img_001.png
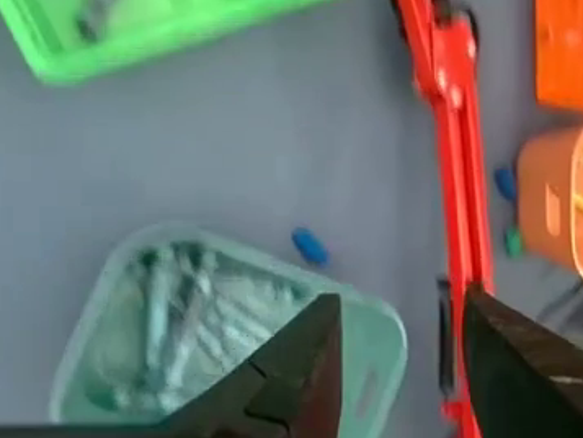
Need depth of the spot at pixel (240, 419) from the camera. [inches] It's 2.4 inches away.
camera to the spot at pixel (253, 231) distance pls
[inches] About 11.8 inches from the camera.
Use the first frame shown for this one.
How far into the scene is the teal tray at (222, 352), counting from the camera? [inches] I'd estimate 11.5 inches.
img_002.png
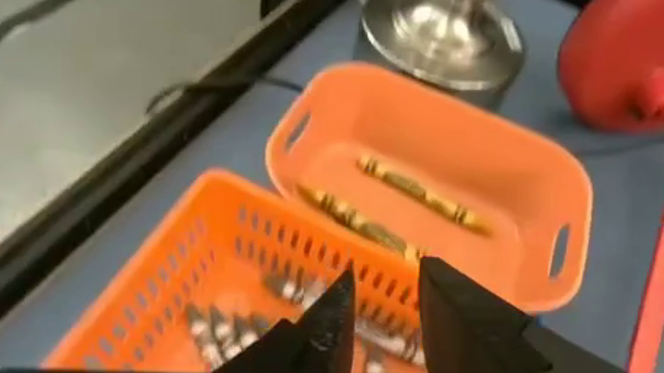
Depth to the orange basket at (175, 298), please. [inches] Estimated at 8.5 inches.
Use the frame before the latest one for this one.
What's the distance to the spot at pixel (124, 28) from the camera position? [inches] Estimated at 10.3 inches.
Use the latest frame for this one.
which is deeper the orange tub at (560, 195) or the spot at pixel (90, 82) The spot at pixel (90, 82) is deeper.
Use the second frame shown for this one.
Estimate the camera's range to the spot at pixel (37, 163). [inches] It's about 47.8 inches away.
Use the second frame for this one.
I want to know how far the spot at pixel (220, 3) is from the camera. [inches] Depth: 67.6 inches.
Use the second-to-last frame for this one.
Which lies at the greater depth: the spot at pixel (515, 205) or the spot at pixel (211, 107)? The spot at pixel (515, 205), it's more distant.
